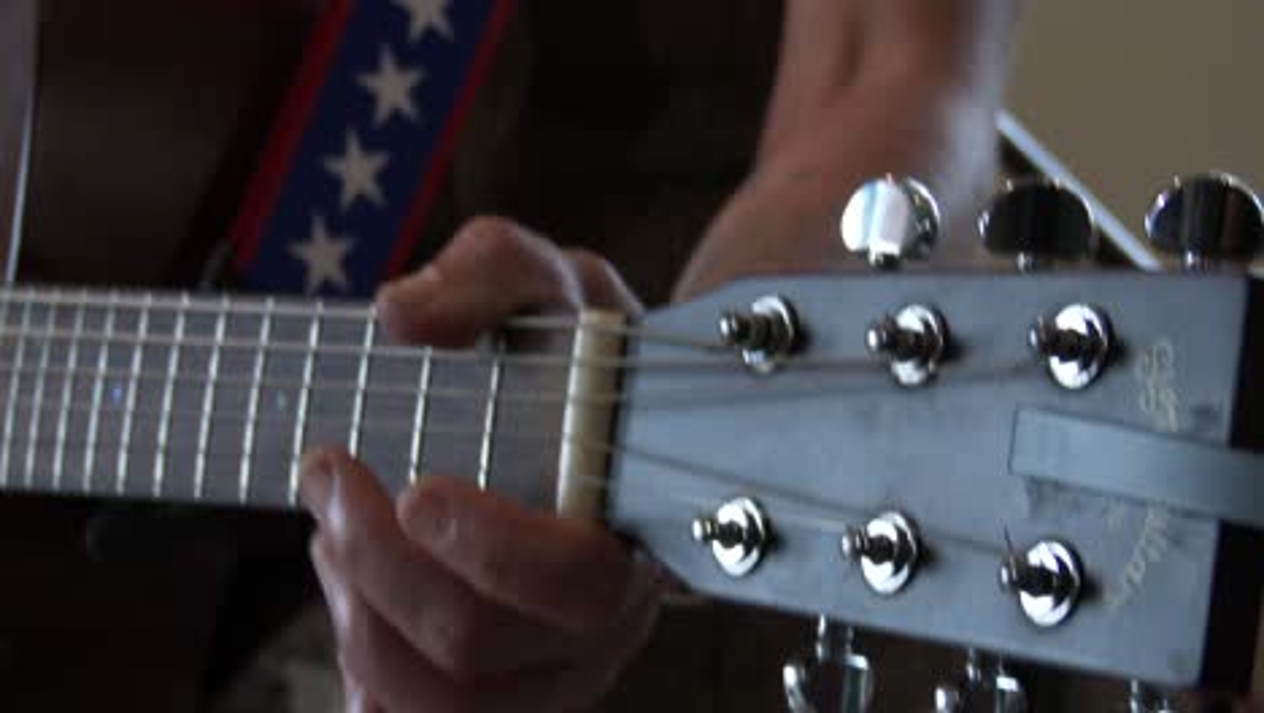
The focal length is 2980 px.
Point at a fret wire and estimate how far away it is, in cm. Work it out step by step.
Pixel: (255, 403)
Edges: (241, 500), (268, 298)
Size in the image = √((268 − 241)² + (500 − 298)²) = 204 px
Real size ≈ 5.1 cm
Distance from the camera = focal length × real size ÷ size in the image = 2980 × 5.1 ÷ 204 = 74.5 cm
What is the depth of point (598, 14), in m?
0.92
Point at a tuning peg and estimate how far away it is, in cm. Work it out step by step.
Pixel: (1038, 225)
Edges: (979, 220), (1095, 228)
Size in the image = √((1095 − 979)² + (228 − 220)²) = 116 px
Real size ≈ 2.2 cm
Distance from the camera = focal length × real size ÷ size in the image = 2980 × 2.2 ÷ 116 = 56.5 cm
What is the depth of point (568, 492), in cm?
64.5
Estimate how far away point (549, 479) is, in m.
0.65
